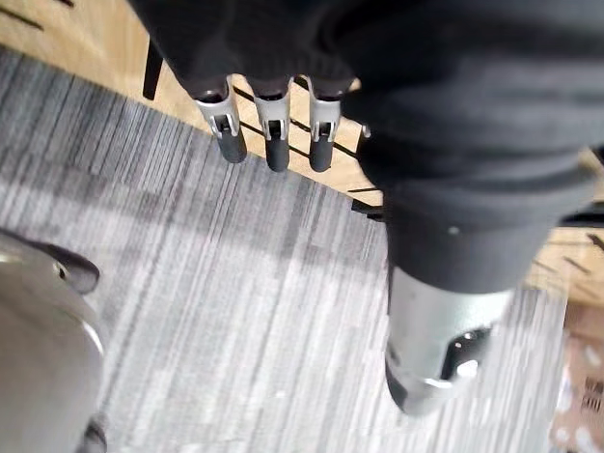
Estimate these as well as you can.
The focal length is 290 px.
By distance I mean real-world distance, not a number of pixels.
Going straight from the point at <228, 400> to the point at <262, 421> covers 119 millimeters.
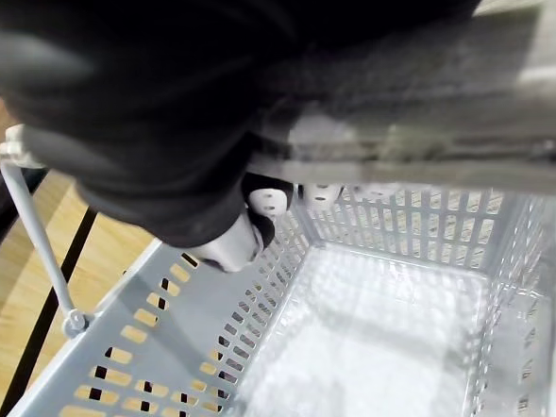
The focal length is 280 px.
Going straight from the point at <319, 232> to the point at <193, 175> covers 311 millimeters.
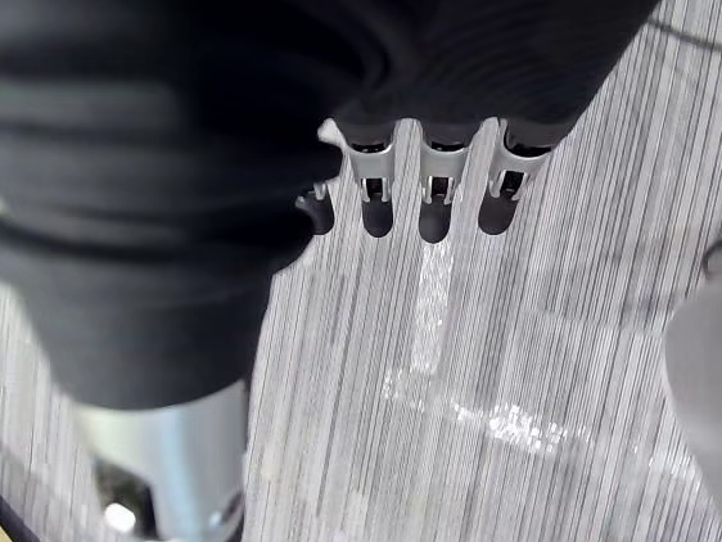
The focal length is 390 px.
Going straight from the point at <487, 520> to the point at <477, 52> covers 634 millimeters.
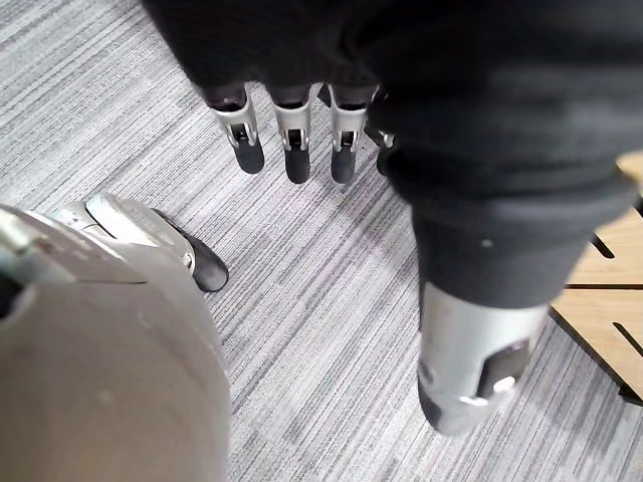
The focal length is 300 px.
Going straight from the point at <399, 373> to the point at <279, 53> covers 697 millimeters.
